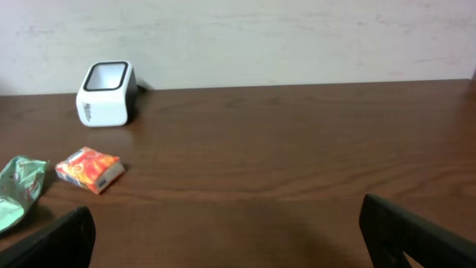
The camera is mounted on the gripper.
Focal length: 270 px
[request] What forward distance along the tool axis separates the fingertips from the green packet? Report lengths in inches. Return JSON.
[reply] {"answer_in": 6.3}
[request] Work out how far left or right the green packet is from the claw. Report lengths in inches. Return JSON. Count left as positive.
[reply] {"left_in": 9.1}
